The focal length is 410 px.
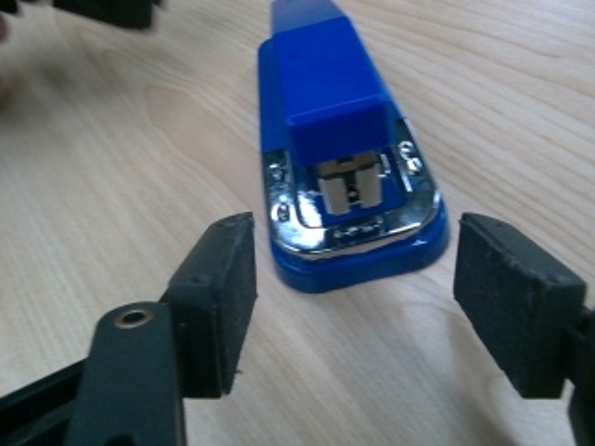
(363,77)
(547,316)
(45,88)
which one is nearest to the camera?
(547,316)

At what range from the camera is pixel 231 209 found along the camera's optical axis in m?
0.156

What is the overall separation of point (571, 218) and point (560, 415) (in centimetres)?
6.0

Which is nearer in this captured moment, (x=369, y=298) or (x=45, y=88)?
(x=369, y=298)

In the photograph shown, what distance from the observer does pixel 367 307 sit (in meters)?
0.121

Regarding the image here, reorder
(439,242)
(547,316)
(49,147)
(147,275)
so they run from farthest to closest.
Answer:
1. (49,147)
2. (147,275)
3. (439,242)
4. (547,316)

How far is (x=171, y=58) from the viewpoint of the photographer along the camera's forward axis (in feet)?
0.751

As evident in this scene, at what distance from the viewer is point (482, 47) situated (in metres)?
0.178

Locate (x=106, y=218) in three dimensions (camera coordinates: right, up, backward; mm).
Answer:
(-77, 2, -168)

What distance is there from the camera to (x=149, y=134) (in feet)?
0.635

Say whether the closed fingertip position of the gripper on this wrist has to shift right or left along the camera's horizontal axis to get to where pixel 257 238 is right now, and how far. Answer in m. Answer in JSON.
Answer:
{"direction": "left", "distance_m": 0.030}

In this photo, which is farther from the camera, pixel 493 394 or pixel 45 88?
pixel 45 88

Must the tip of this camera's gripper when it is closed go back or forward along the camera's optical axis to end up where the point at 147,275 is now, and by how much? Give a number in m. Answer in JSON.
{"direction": "forward", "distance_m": 0.035}

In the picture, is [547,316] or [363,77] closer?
[547,316]

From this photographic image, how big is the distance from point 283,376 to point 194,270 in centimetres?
5.7

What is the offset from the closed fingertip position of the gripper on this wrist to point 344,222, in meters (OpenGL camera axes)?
(-0.002, 0.007, -0.011)

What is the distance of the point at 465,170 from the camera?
0.142 meters

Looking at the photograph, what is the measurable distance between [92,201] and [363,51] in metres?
0.133

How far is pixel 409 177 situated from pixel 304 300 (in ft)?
0.167

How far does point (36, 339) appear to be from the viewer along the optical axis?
142 mm

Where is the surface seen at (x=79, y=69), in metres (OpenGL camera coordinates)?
(-0.128, 0.090, -0.244)

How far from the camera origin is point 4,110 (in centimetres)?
23.5

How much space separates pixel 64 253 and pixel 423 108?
0.504ft

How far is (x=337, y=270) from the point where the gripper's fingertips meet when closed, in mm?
13

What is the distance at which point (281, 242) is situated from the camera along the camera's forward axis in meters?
0.124

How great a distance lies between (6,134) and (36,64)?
0.067 metres

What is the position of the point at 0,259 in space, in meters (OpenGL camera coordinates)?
(-0.118, -0.014, -0.168)
